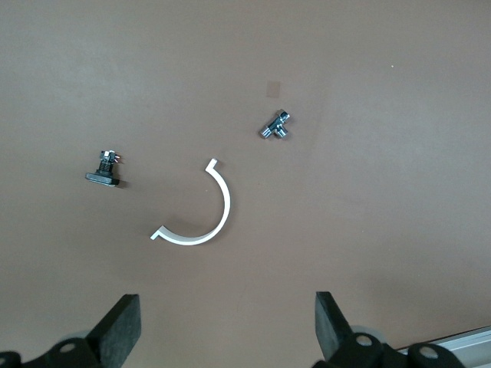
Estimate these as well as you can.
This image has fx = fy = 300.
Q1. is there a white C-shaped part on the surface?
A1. Yes, there's a white curved part lying on the surface.

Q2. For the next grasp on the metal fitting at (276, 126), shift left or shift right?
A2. right

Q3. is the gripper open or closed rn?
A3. Open, jaws wide apart

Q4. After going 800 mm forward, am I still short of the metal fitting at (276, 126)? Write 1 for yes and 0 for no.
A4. 0

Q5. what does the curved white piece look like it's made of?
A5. It looks like white plastic.

